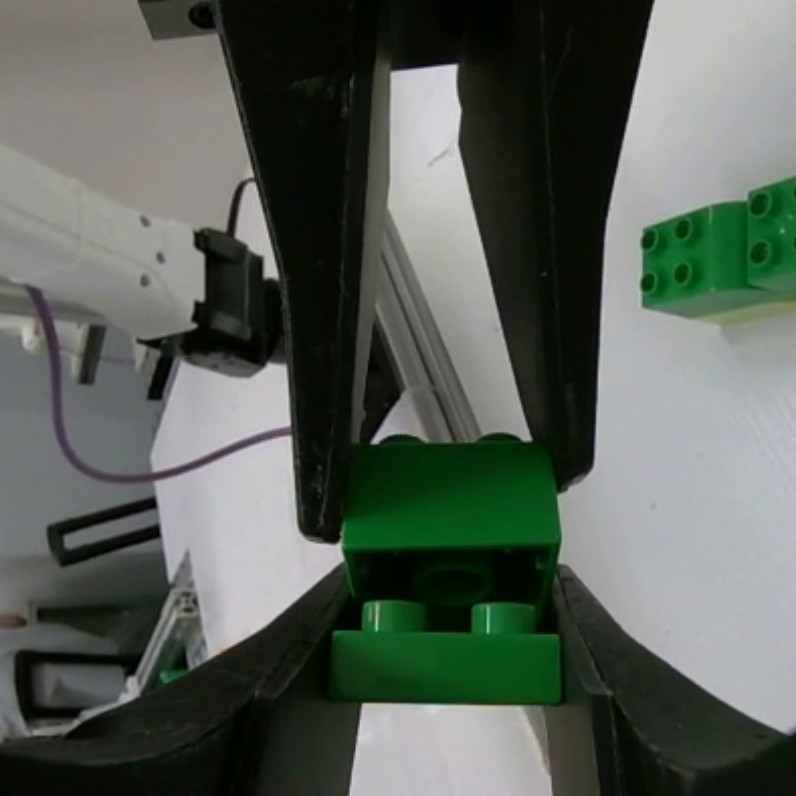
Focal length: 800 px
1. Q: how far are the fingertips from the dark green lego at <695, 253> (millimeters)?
About 187 millimeters from the dark green lego at <695, 253>.
